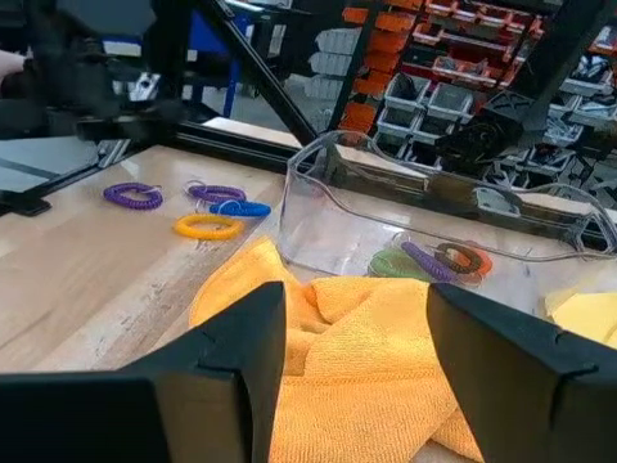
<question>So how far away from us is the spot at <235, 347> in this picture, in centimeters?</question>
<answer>6.6 centimeters</answer>
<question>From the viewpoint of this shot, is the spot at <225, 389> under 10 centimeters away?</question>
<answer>yes</answer>
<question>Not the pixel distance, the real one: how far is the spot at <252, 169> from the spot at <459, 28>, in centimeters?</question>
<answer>155.9 centimeters</answer>
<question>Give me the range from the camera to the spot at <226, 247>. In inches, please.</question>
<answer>15.6 inches</answer>
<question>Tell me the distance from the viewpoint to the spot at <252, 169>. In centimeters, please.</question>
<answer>56.7 centimeters</answer>
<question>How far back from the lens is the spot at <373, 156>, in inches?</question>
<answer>18.2 inches</answer>
